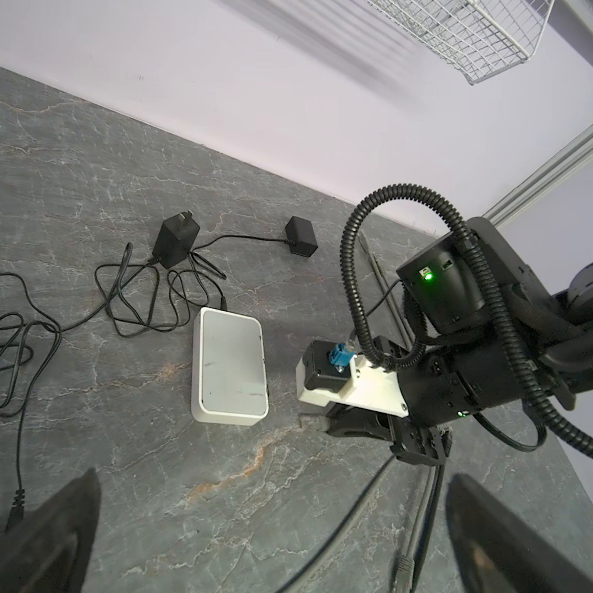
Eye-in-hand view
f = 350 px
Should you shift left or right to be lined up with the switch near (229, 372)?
left
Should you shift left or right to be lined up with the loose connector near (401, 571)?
right
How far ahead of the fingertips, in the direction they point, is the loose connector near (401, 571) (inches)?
5
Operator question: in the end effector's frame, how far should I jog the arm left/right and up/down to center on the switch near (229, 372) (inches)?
left by 1; down by 5
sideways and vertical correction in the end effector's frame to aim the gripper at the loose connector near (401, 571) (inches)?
right by 5; down by 11
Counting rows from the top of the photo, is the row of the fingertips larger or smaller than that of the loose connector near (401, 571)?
smaller
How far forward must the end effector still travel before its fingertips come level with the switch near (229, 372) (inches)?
8
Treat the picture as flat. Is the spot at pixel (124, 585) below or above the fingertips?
below
